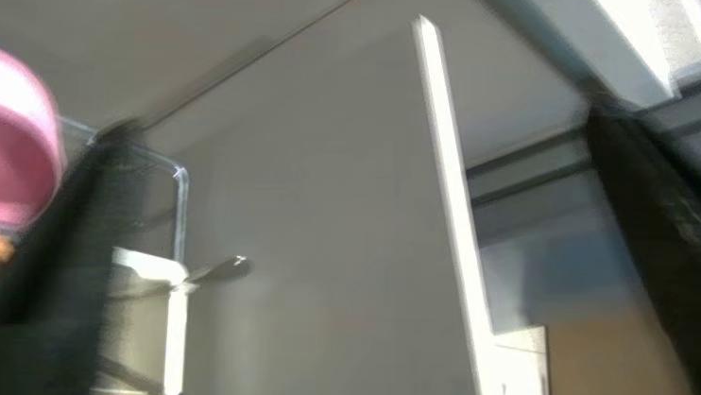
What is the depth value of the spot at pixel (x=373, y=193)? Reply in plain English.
From the look of it, the spot at pixel (x=373, y=193) is 34.9 centimeters from the camera.
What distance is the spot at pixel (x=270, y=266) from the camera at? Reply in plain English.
In this image, the depth of the spot at pixel (x=270, y=266) is roughly 38.4 centimeters.
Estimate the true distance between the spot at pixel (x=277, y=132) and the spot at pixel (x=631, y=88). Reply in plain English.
Straight-line distance, the spot at pixel (x=277, y=132) to the spot at pixel (x=631, y=88): 34.0 centimeters.
